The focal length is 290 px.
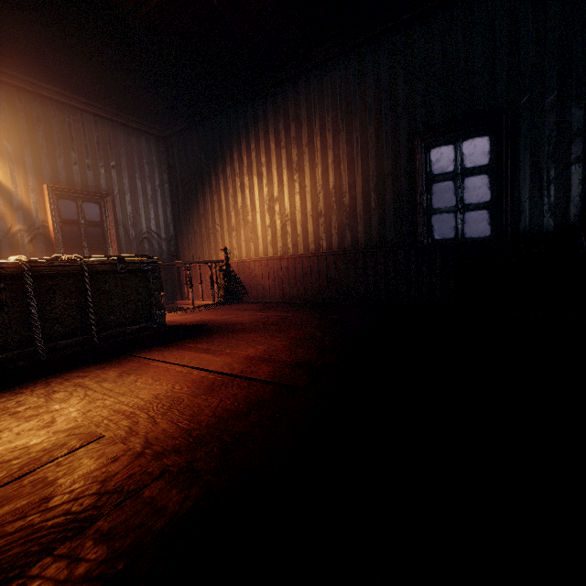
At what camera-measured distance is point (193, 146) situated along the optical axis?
630cm

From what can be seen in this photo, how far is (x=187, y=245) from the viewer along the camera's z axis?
22.4 ft

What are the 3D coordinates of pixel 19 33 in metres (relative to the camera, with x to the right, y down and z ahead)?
(-3.58, -3.40, 3.84)

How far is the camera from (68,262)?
9.19ft

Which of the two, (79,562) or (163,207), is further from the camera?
(163,207)

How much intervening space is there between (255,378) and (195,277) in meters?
5.38

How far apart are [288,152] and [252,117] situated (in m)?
1.10

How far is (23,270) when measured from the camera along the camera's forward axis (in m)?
2.50

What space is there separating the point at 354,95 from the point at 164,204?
4665 millimetres

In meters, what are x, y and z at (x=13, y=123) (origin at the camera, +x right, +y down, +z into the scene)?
(-4.39, -2.66, 4.59)

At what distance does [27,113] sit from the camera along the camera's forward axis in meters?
4.74

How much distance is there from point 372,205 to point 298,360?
3.11 metres

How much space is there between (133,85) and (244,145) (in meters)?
2.05

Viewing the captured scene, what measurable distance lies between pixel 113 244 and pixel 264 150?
345cm

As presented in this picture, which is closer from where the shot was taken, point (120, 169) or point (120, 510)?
point (120, 510)

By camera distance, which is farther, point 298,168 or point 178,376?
point 298,168

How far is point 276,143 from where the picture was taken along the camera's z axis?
518 cm

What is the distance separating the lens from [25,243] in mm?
4711

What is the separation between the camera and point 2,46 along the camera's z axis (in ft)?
13.2

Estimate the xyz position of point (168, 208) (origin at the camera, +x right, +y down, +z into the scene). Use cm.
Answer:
(-291, -199, 687)

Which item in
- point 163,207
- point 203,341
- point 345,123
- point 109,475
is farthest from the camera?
point 163,207

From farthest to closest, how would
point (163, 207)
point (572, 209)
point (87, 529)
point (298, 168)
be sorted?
point (163, 207) → point (298, 168) → point (572, 209) → point (87, 529)

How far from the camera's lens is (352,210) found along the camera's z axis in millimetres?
4590
